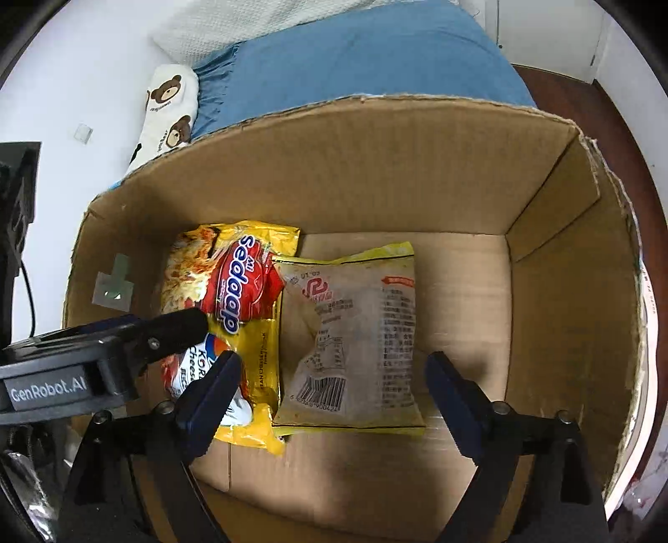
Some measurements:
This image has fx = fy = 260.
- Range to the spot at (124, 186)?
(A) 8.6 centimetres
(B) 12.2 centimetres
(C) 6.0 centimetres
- (B) 12.2 centimetres
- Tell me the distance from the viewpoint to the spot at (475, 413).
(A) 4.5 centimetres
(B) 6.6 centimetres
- (B) 6.6 centimetres
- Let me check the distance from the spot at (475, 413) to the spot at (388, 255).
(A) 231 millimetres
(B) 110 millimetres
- (B) 110 millimetres
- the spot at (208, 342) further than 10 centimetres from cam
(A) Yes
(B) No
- (A) Yes
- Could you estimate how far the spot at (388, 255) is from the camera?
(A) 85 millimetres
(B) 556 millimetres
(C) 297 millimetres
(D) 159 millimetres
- (D) 159 millimetres
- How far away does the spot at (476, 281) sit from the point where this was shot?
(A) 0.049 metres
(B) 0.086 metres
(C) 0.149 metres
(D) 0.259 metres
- (C) 0.149 metres
